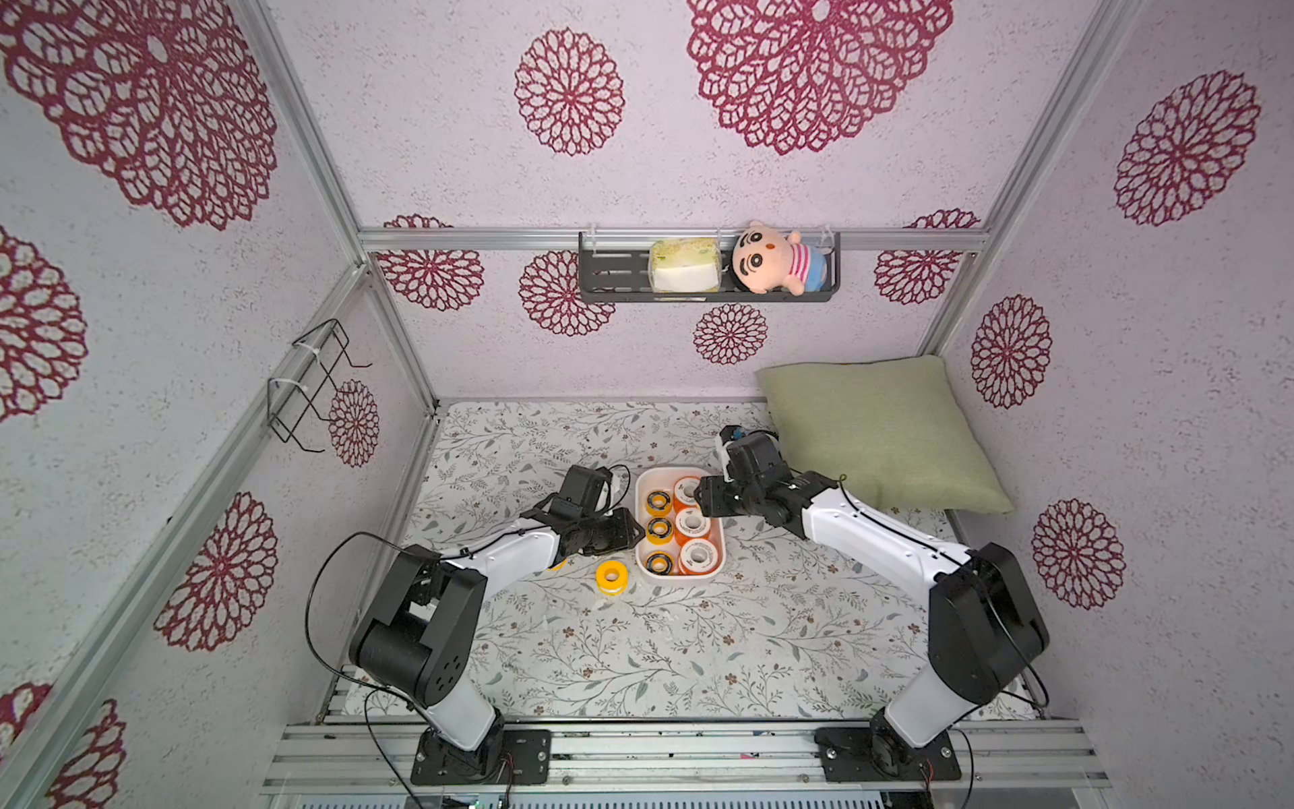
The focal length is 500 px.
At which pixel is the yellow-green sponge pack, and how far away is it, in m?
(676, 265), 0.924 m
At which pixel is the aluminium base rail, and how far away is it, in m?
(1006, 752), 0.773 m
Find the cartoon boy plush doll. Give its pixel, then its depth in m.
(763, 259), 0.859 m
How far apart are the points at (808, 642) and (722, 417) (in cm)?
54.0
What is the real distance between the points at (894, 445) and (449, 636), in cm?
85.9
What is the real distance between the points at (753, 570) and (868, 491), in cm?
26.9
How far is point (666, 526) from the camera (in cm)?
99.5
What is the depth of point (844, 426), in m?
1.025
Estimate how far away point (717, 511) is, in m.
0.799
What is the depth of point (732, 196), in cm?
91.3
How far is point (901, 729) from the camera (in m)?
0.637
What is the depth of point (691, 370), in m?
1.225
